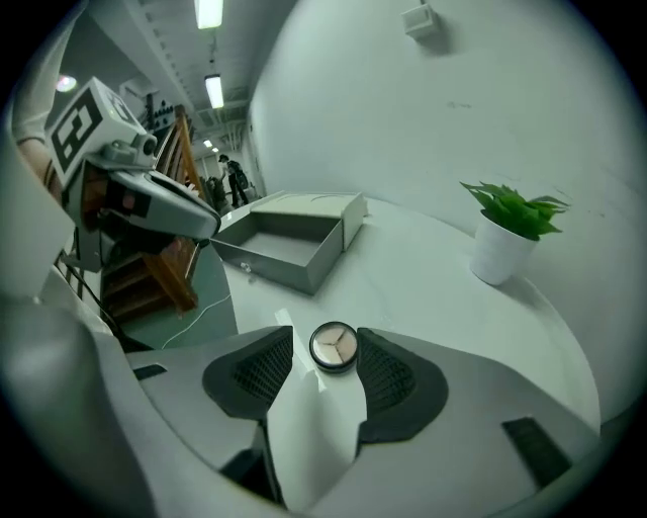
1. The pale three-part pan seen at [335, 346] is how far from the camera?
[A] 6 cm [B] 1 cm [C] 3 cm [D] 13 cm
D
2. How far is the pale three-part pan seen at [335, 346] to point [463, 209]?
[A] 44 cm [B] 28 cm
A
3. depth of point [252, 206]
[A] 16 cm [B] 73 cm [C] 7 cm [D] 34 cm
D
4. I want to know how far point [463, 209] is from the camera.
[A] 18 cm [B] 31 cm
B
5. Point [280, 348] and point [270, 202]: how much farther off is the second one?
[A] 42 cm [B] 29 cm
B
6. Based on this photo, what's the distance between point [252, 206] and point [280, 348]?
[A] 17 cm [B] 35 cm [C] 70 cm
B
7. Now determine: point [326, 376] or point [238, 305], which is farther from the camera?
[A] point [326, 376] [B] point [238, 305]
B
8. Please report the distance between the lens and point [340, 140].
[A] 60 cm [B] 30 cm
A
